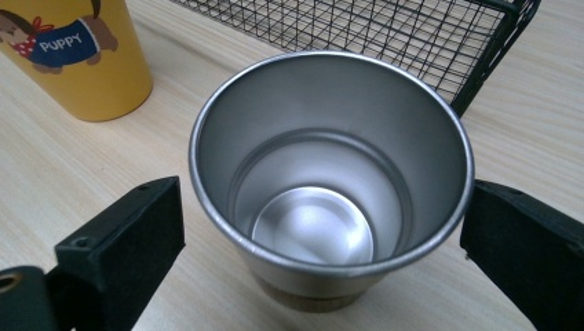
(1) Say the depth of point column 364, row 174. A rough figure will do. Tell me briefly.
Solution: 13 cm.
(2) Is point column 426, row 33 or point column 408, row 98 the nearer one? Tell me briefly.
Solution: The nearer one is point column 408, row 98.
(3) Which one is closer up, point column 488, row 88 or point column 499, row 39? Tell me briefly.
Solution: Closer: point column 499, row 39
